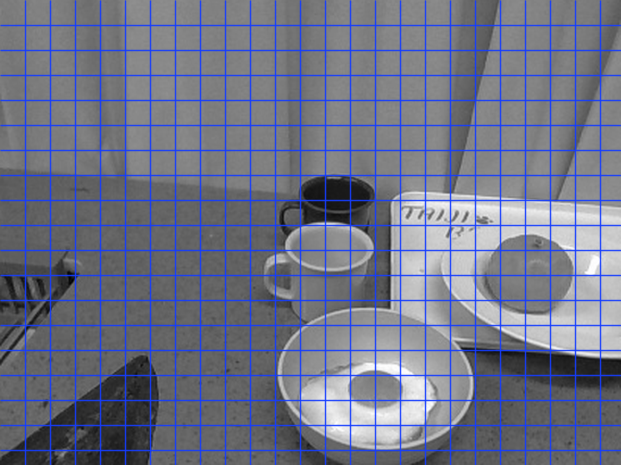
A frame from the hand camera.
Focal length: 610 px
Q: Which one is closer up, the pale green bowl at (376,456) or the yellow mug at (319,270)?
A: pale green bowl
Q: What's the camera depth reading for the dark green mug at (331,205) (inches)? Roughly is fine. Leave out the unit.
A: 25
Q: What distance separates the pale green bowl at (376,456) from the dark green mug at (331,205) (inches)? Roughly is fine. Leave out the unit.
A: 13
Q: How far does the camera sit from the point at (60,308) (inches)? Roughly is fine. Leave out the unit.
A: 22
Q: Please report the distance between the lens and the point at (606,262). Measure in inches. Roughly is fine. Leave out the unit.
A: 24
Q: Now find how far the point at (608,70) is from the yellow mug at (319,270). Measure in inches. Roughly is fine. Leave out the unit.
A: 15
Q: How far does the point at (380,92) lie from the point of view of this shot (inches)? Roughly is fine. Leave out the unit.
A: 27
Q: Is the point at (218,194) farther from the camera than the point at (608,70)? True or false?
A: True.
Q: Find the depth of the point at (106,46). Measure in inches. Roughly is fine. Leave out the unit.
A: 28
